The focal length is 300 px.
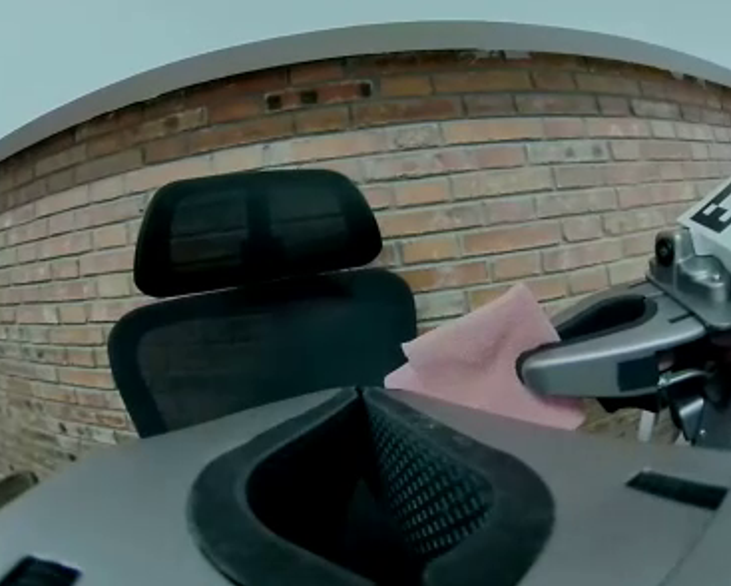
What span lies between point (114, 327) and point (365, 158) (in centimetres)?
55.7

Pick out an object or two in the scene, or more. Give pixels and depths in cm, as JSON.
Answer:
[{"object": "cloth", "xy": [487, 351], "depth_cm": 17.7}]

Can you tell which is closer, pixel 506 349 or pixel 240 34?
pixel 506 349

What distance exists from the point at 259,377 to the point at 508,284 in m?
0.53

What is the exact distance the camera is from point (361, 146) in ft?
1.87

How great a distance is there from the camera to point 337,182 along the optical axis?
455mm

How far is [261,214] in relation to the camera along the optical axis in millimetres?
430

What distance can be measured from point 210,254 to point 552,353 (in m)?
0.43

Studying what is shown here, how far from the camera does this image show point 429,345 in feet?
0.60

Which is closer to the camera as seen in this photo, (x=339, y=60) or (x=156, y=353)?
(x=156, y=353)

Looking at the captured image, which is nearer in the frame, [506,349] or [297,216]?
[506,349]

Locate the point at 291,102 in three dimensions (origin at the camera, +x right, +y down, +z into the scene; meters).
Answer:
(-0.160, -0.408, 0.551)

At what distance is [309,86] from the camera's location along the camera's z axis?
1.791 ft

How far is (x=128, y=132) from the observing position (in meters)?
0.55

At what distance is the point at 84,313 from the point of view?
2.029 feet

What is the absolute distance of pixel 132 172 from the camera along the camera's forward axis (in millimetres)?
566

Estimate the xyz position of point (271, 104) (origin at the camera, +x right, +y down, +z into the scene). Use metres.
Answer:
(-0.206, -0.406, 0.551)

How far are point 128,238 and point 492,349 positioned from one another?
78.2 cm
